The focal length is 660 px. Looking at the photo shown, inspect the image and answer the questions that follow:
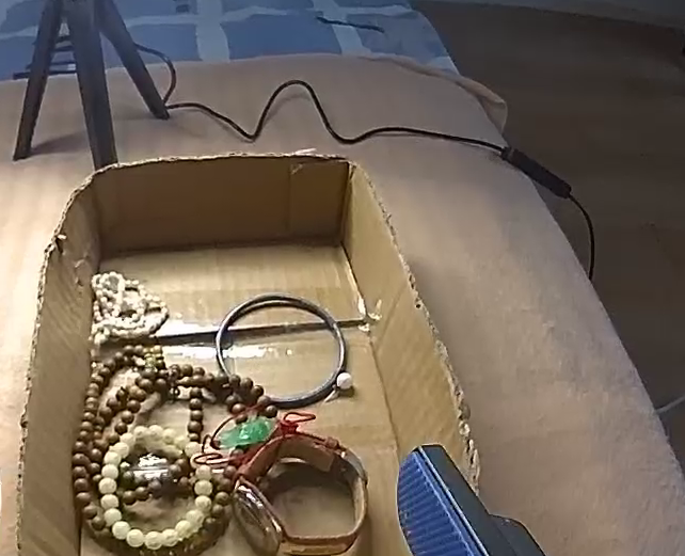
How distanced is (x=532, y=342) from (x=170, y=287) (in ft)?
0.726

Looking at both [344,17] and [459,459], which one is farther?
[344,17]

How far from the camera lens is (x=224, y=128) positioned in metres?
0.528

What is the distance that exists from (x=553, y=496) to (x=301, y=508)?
0.131 m

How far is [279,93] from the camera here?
1.833 feet

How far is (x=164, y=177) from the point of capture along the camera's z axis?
37.7cm

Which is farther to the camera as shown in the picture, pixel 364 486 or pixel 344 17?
pixel 344 17

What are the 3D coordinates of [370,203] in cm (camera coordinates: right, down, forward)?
(1.6, -4.2, 36.8)

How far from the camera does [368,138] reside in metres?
0.533

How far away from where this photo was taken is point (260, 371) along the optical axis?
1.130 feet

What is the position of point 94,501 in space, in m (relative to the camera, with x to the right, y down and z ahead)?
(-0.109, 0.102, 0.270)

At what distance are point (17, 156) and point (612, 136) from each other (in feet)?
3.848

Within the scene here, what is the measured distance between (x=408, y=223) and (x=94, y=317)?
0.729 feet

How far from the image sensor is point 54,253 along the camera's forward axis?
318 millimetres

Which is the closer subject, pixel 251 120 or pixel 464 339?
pixel 464 339

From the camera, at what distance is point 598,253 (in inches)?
39.38

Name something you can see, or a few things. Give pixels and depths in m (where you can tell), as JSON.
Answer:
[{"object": "small whitish bead string", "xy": [127, 303]}, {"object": "thin dark bangle", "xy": [280, 349]}, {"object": "pale bead bracelet", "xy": [159, 499]}, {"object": "gold watch", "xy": [306, 499], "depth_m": 0.290}, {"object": "cardboard box", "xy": [410, 318], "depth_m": 0.319}]

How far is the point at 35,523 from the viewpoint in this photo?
8.57 inches
